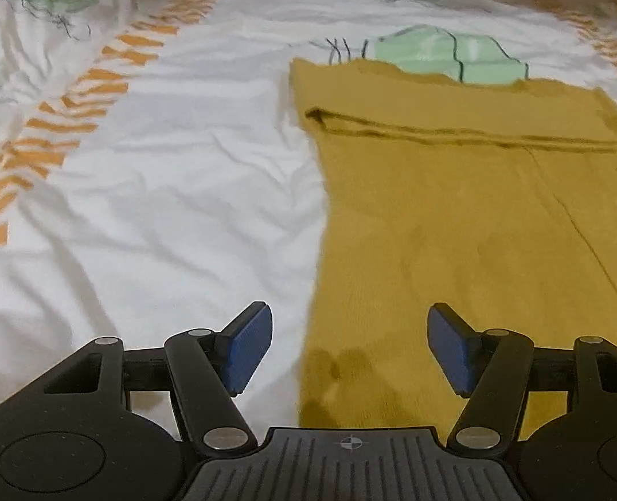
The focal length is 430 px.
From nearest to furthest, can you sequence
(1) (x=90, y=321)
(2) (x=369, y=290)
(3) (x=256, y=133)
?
(1) (x=90, y=321) < (2) (x=369, y=290) < (3) (x=256, y=133)

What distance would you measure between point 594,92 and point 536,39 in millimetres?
256

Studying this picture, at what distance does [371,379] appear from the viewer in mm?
190

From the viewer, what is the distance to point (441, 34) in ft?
1.771

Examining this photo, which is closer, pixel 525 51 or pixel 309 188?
pixel 309 188

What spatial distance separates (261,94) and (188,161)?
0.121 m

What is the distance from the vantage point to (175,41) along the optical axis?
0.483 metres

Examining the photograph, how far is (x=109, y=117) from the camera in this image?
0.358 m

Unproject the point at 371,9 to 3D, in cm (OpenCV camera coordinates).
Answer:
(10.1, -41.3, 64.2)

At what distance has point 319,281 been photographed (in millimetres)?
232

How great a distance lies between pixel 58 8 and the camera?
0.487 m

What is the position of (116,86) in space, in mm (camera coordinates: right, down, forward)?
(-212, -171, 402)

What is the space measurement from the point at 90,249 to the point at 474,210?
25.6 centimetres

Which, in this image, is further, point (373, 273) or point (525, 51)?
point (525, 51)

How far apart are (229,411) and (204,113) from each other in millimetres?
331

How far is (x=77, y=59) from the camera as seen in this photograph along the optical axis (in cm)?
45.4

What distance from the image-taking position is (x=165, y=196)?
0.282 metres
